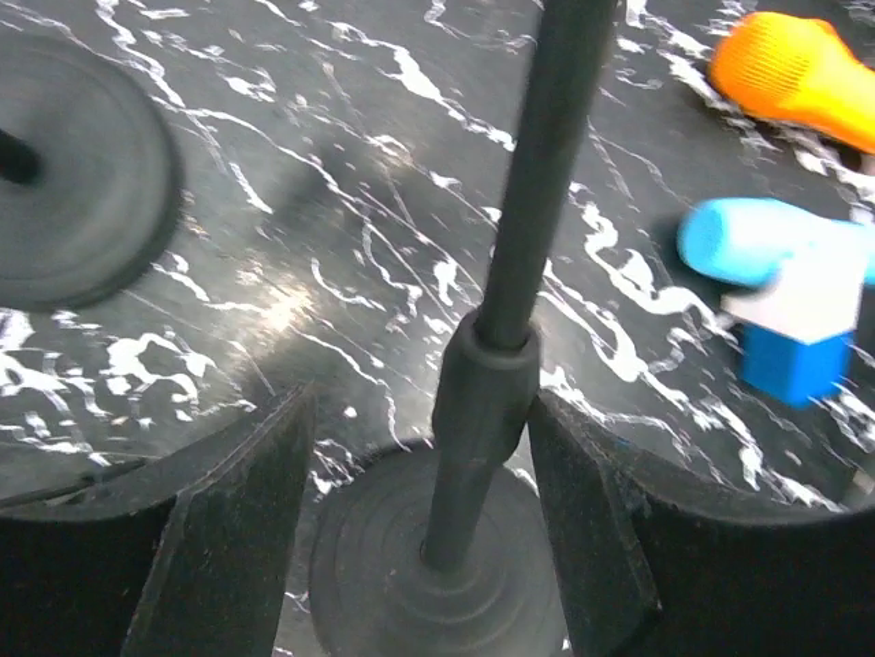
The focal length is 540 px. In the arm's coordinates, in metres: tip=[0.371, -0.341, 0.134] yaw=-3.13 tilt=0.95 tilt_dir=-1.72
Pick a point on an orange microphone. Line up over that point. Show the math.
Orange microphone: at (785, 67)
Where the gripper would land: (420, 398)
Error right in the picture ~ 0.203 m
Error up in the picture ~ 0.161 m
Picture right, in the arm's axes = (cos(yaw), sin(yaw)) = (cos(-3.13), sin(-3.13)) = (-1.000, -0.012)
Picture up, in the arm's axes = (-sin(yaw), cos(yaw)) = (0.012, -1.000)
Move = error right * picture right + error up * picture up = 0.203 * (-1.000, -0.012) + 0.161 * (0.012, -1.000) = (-0.201, -0.163) m
Target = tip + move = (0.371, -0.341) + (-0.201, -0.163) = (0.170, -0.504) m
Distance to move = sqrt((-0.201)**2 + (-0.163)**2) = 0.259 m
Already lined up (within 0.02 m)? 0.259 >= 0.02, so no
